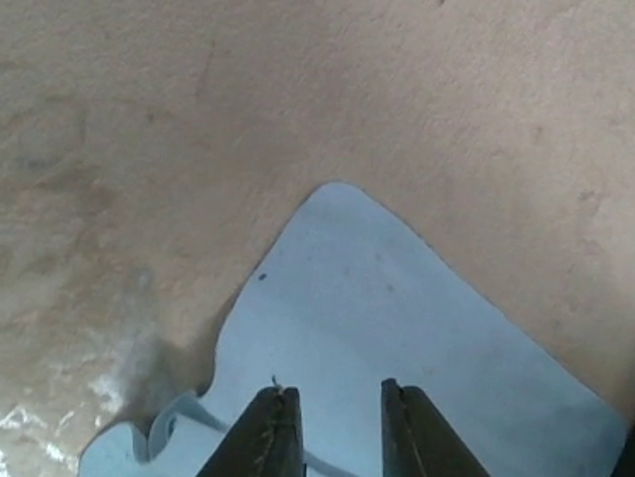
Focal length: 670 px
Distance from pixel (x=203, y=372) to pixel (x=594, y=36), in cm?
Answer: 13.0
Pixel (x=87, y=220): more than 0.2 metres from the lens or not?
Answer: No.
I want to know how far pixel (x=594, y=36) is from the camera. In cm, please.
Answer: 17.0
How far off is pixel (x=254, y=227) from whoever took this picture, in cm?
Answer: 13.8
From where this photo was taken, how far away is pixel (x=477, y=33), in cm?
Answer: 15.4
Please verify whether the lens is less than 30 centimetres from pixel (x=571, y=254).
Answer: Yes.
